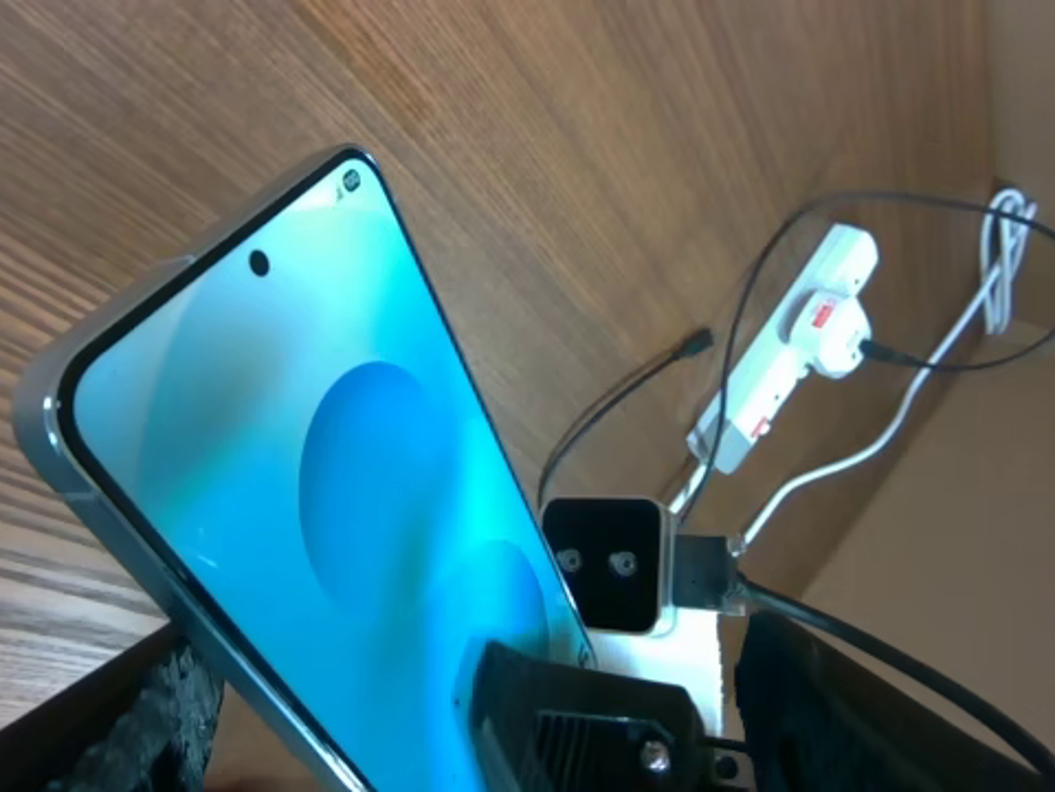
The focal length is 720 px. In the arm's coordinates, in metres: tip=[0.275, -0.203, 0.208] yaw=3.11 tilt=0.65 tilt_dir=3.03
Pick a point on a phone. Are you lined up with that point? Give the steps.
Phone: at (253, 421)
Where the gripper would land if lowered vertically: (395, 558)
Offset right in the image ≈ -0.018 m
Offset up in the image ≈ 0.030 m
Image right, in the arm's axes = (cos(yaw), sin(yaw)) = (cos(3.11), sin(3.11)) = (-1.000, 0.032)
Image up, in the arm's axes = (-sin(yaw), cos(yaw)) = (-0.032, -1.000)
Move = offset right · image right + offset up · image up = -0.018 · (-1.000, 0.032) + 0.030 · (-0.032, -1.000) = (0.017, -0.031) m
Goal = tip + move = (0.275, -0.203) + (0.017, -0.031) = (0.292, -0.234) m
Distance to move = √(0.017² + (-0.031)²) = 0.035 m
Lined up (within 0.02 m)? 0.035 ≥ 0.02, so no
